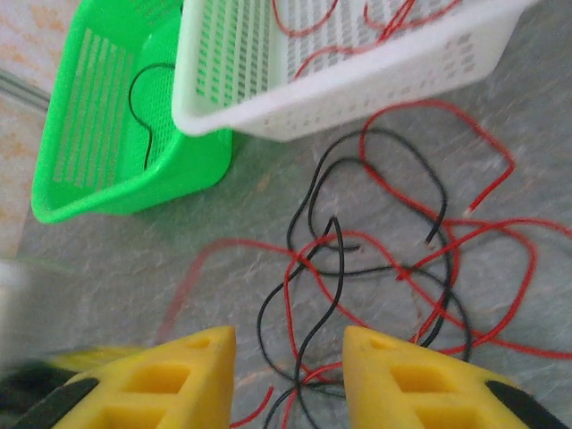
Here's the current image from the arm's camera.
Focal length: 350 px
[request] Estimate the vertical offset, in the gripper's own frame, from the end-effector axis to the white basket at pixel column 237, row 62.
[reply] up 55 millimeters
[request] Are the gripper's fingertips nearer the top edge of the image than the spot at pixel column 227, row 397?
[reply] yes
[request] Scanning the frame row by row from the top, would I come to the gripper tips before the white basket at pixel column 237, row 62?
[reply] no
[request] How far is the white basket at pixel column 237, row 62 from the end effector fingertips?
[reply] 303 millimeters
